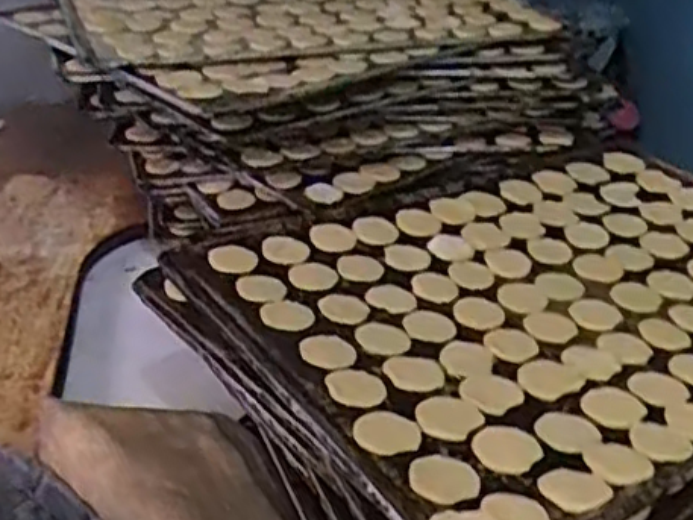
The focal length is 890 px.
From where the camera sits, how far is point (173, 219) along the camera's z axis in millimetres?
825

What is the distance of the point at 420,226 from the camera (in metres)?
0.665

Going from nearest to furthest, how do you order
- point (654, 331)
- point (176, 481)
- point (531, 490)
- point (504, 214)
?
point (531, 490) → point (176, 481) → point (654, 331) → point (504, 214)

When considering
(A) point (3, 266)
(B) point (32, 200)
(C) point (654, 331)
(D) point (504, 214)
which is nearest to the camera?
(C) point (654, 331)

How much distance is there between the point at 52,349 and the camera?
0.657 m

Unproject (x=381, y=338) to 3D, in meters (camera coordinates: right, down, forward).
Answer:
(0.021, 0.047, 0.526)

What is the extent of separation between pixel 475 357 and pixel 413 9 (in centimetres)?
51.2

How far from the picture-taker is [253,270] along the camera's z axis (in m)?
0.589

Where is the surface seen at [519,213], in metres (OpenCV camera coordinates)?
(0.135, -0.037, 0.691)

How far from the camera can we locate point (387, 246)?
0.638 m

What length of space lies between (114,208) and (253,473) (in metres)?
0.405

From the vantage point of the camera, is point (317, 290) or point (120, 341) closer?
point (317, 290)

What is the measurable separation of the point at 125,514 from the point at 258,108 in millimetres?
338

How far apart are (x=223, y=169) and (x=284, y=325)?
273 millimetres

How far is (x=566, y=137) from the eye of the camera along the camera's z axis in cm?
88.1

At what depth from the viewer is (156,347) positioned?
705 millimetres

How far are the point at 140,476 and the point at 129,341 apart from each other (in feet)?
0.761

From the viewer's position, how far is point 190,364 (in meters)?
0.709

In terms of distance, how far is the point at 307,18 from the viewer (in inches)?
34.59

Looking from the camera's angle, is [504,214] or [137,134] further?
[137,134]

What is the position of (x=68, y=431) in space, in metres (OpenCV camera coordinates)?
(-0.160, 0.099, 0.515)

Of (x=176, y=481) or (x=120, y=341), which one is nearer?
(x=176, y=481)

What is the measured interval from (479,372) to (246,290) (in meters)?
0.157
